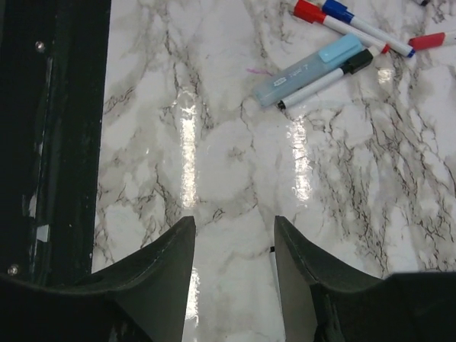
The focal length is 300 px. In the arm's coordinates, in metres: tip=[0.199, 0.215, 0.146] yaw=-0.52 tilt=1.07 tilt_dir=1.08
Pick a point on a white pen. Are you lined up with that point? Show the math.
White pen: at (363, 59)
Where the gripper would land if it went straight down: (246, 233)
Error right in the picture ≈ 0.118 m
Error up in the picture ≈ 0.167 m
Picture right, in the arm's axes = (cos(yaw), sin(yaw)) = (cos(-0.52), sin(-0.52)) = (0.868, -0.497)
Picture up, in the arm's axes = (-sin(yaw), cos(yaw)) = (0.497, 0.868)
Move = error right · picture right + error up · picture up = 0.118 · (0.868, -0.497) + 0.167 · (0.497, 0.868) = (0.185, 0.086) m
New position = tip + move = (0.199, 0.215) + (0.185, 0.086) = (0.384, 0.301) m
Distance to move = √(0.185² + 0.086²) = 0.204 m
Lined up (within 0.02 m)? 0.204 ≥ 0.02, so no
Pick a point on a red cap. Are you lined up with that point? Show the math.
Red cap: at (429, 41)
Where the gripper would land if it went straight down: (246, 233)
Error right in the picture ≈ 0.184 m
Error up in the picture ≈ 0.184 m
Picture right, in the arm's axes = (cos(yaw), sin(yaw)) = (cos(-0.52), sin(-0.52)) = (0.868, -0.497)
Picture up, in the arm's axes = (-sin(yaw), cos(yaw)) = (0.497, 0.868)
Move = error right · picture right + error up · picture up = 0.184 · (0.868, -0.497) + 0.184 · (0.497, 0.868) = (0.251, 0.068) m
New position = tip + move = (0.199, 0.215) + (0.251, 0.068) = (0.450, 0.283) m
Distance to move = √(0.251² + 0.068²) = 0.260 m
Lined up (within 0.02 m)? 0.260 ≥ 0.02, so no
